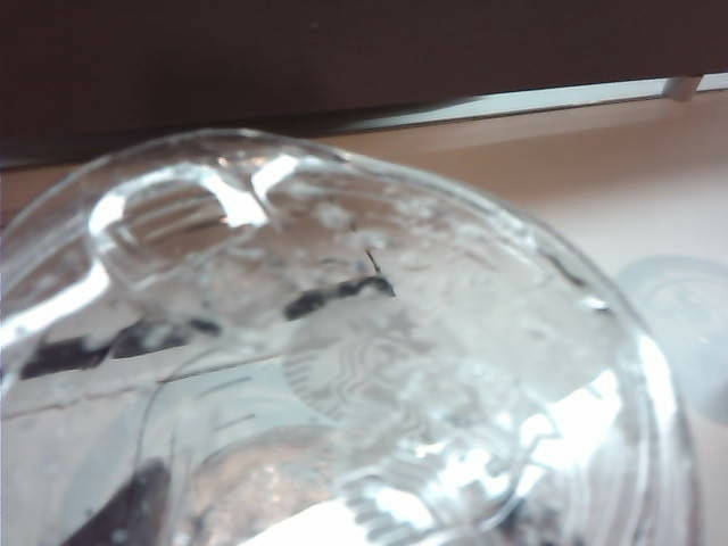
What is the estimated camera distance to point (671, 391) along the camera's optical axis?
204 mm

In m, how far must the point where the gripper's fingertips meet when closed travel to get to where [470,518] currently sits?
0.087

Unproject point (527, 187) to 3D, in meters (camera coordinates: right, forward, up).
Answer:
(0.091, 0.307, 0.052)

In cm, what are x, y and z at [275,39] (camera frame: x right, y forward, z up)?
(-5.1, 26.9, 12.2)

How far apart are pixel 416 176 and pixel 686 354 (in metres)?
0.164

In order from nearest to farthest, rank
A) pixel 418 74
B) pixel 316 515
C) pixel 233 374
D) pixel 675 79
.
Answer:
pixel 316 515, pixel 233 374, pixel 418 74, pixel 675 79

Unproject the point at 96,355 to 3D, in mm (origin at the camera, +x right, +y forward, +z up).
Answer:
(-103, 193, -30)

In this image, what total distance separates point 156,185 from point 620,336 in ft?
0.777

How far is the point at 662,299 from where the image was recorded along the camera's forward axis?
0.244 meters

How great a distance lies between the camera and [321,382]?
0.632ft

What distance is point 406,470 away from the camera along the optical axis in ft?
0.563

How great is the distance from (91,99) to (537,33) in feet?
0.855

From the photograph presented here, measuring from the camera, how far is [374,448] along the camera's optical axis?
0.577 ft

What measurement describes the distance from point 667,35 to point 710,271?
202 millimetres

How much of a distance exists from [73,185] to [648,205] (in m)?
0.317

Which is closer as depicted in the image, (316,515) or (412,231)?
(316,515)

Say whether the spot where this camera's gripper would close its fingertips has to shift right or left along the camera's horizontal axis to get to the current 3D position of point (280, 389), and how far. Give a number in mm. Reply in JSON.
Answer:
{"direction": "left", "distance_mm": 25}

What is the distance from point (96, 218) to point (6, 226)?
38mm

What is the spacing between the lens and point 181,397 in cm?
18.2

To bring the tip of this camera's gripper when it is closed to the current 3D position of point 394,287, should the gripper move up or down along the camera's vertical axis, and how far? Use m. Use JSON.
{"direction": "up", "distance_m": 0.032}

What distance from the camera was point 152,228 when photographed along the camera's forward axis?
0.821 feet

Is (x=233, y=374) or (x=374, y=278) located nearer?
(x=233, y=374)

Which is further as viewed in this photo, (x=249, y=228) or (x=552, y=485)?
(x=249, y=228)

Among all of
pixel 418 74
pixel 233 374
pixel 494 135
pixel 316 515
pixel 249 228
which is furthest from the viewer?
pixel 494 135

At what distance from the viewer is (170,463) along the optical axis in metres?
0.166

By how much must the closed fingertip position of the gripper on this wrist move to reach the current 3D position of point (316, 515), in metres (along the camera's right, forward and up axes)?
(-0.008, 0.063, -0.036)

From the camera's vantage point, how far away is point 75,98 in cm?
25.4
